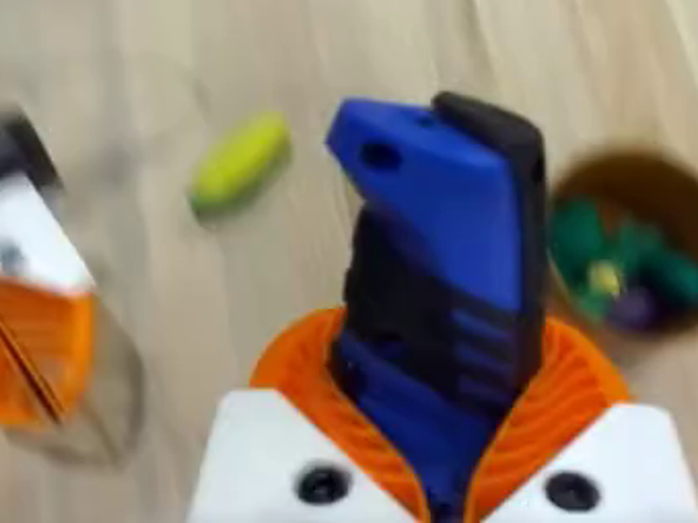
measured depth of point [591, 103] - 59.3 cm.
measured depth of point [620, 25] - 62.0 cm.
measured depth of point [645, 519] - 12.2 cm.
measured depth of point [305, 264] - 51.6 cm.
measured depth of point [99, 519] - 45.7 cm.
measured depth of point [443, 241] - 15.0 cm.
